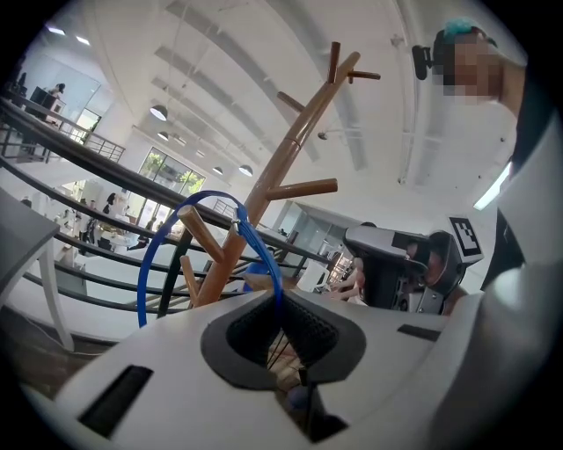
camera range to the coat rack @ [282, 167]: 18.0 centimeters
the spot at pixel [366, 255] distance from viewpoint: 14.8 centimeters
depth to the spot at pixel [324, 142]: 314.6 centimeters
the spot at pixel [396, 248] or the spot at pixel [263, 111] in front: The spot at pixel [396, 248]
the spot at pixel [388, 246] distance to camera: 12.2 centimeters
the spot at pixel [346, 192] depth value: 345.1 centimeters
